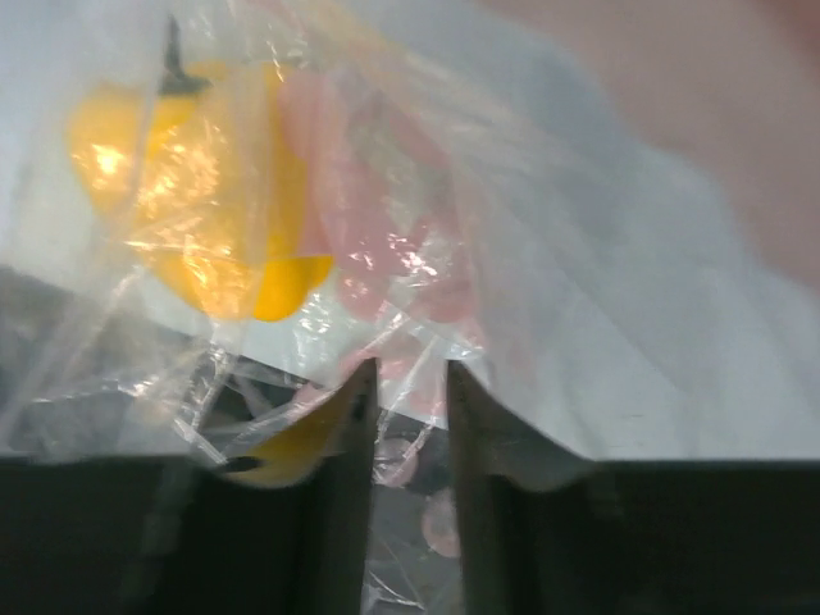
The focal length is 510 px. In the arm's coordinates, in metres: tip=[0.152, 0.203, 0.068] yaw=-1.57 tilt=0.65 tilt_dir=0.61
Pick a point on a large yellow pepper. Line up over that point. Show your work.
Large yellow pepper: pixel (214, 218)
Spot straight below the gripper: (465, 303)
Offset right in the image ≈ -0.104 m
Offset up in the image ≈ 0.029 m
Image right, in the arm's axes = (cos(yaw), sin(yaw)) = (cos(-1.57), sin(-1.57)) = (0.001, -1.000)
Image up, in the arm's axes = (-sin(yaw), cos(yaw)) = (1.000, 0.001)
Move = offset right × image right + offset up × image up = -0.104 × (0.001, -1.000) + 0.029 × (1.000, 0.001) = (0.029, 0.104) m
Target = tip + move = (0.152, 0.203) + (0.029, 0.104) = (0.181, 0.307) m
Distance to move = √(0.029² + 0.104²) = 0.108 m
Lined up before the move (within 0.02 m)? 0.108 ≥ 0.02, so no
